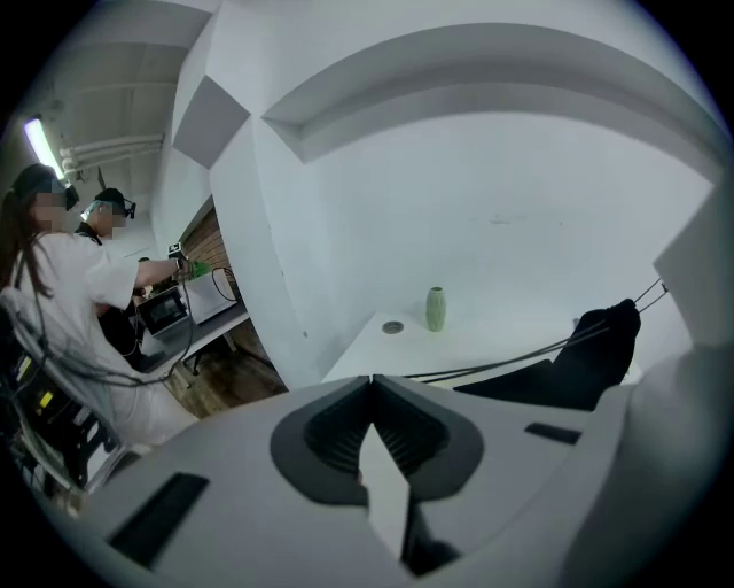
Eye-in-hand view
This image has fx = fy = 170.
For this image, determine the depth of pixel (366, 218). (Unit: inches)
Around 19 inches
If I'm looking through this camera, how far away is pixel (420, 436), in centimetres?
Around 6 centimetres
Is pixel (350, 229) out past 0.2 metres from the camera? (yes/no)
Yes
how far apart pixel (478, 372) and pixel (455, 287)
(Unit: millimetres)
Around 235 millimetres
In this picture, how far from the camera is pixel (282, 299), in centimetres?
Around 52 centimetres
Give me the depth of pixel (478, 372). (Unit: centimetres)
Around 32 centimetres
